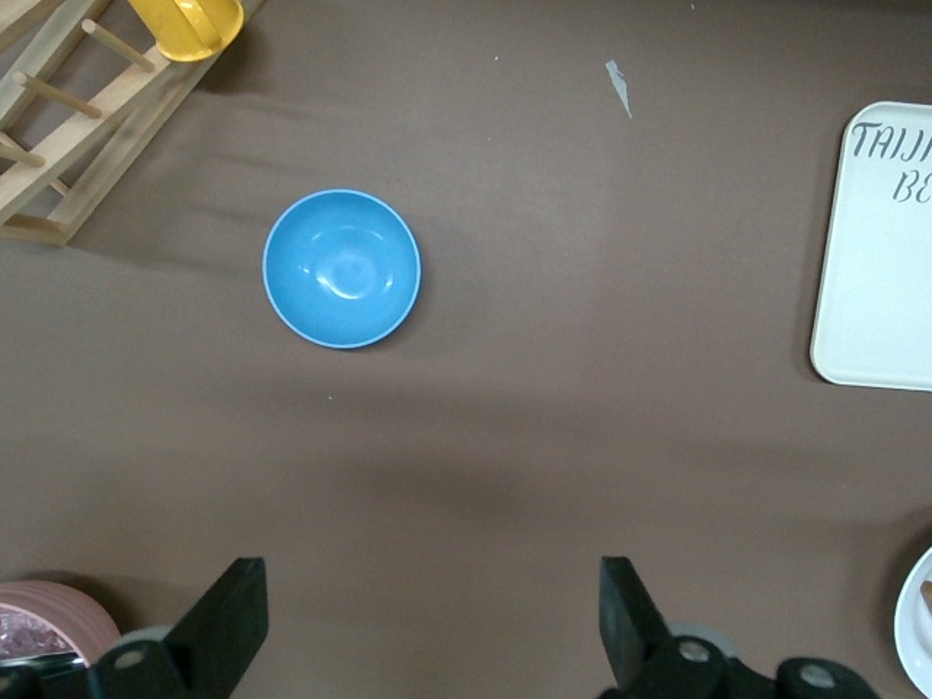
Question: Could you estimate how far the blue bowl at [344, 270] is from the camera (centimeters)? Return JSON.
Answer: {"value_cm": 51.9}

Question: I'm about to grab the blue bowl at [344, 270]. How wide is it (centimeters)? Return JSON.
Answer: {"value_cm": 13.6}

